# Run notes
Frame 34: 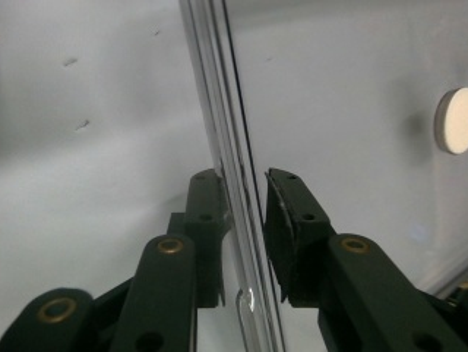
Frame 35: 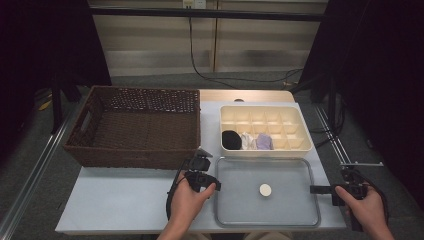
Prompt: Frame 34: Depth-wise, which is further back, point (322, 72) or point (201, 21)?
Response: point (322, 72)

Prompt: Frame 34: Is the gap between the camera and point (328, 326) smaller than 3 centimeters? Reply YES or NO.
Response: NO

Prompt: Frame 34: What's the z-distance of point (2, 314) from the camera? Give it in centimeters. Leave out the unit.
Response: 9.1

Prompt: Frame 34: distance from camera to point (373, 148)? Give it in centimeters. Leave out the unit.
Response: 17.6

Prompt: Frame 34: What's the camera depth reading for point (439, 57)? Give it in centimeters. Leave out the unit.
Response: 20.9

